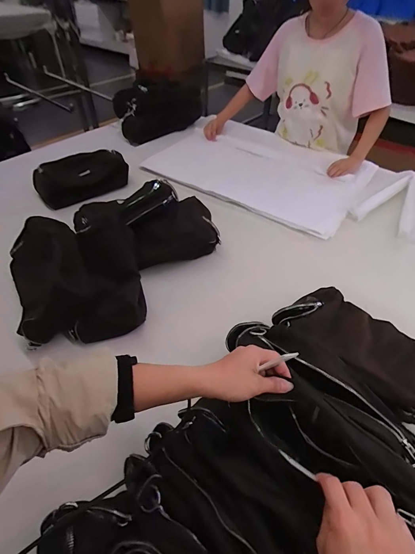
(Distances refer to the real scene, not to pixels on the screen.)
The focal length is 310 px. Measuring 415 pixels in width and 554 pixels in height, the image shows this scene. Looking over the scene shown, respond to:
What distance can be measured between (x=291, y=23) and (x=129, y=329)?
48.66 inches

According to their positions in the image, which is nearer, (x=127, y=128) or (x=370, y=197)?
(x=370, y=197)

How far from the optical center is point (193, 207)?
818mm

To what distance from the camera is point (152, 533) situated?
347mm

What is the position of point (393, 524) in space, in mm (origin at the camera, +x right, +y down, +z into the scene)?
(167, 222, 278)

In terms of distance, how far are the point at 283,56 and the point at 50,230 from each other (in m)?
1.112

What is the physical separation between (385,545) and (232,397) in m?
0.184

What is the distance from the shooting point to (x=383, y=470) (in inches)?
13.96

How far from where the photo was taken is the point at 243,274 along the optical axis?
0.759m

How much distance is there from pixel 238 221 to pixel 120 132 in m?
0.849

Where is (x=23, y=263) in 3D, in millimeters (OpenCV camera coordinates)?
(-447, -33, 751)

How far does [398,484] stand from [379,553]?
0.379 feet

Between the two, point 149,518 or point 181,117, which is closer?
point 149,518

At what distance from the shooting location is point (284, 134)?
4.282 feet

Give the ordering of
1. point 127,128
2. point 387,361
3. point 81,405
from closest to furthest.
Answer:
point 81,405 < point 387,361 < point 127,128

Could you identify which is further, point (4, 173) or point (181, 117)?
point (181, 117)

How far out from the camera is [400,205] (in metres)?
0.983

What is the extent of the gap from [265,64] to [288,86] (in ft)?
0.591

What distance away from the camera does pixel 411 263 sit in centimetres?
83.4

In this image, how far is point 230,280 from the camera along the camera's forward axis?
0.754 metres

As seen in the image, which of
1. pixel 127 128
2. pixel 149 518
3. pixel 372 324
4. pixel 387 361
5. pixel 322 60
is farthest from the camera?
pixel 127 128

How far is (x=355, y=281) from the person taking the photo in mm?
793

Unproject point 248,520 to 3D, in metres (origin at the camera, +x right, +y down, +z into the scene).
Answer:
(0.046, 0.277, 0.352)
